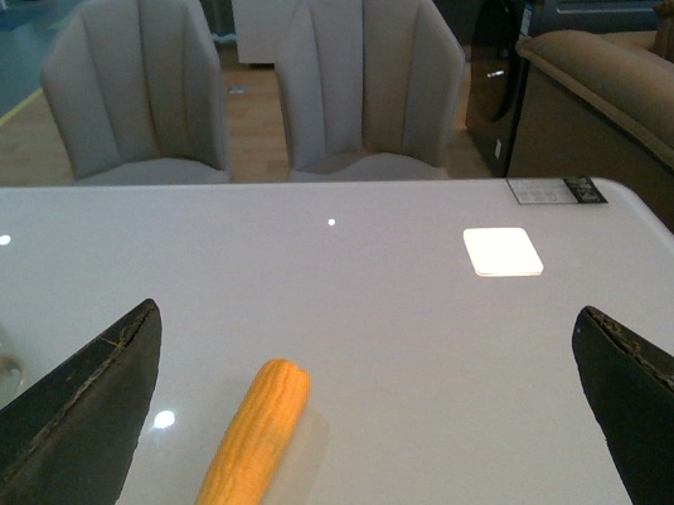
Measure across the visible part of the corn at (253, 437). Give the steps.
True size: about 4.9 cm
Edges: (228, 426), (284, 451)
Apparent size = sqrt((284 - 228)^2 + (451 - 426)^2) = 61 px
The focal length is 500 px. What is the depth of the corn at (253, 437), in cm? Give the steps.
Depth = focal length * true size / apparent size = 500 * 4.9 / 61 = 40.2 cm
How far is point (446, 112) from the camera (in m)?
1.21
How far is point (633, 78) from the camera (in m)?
1.29
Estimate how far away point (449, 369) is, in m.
0.51
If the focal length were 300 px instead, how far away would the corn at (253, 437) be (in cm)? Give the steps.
Depth = focal length * true size / apparent size = 300 * 4.9 / 61 = 24.1 cm
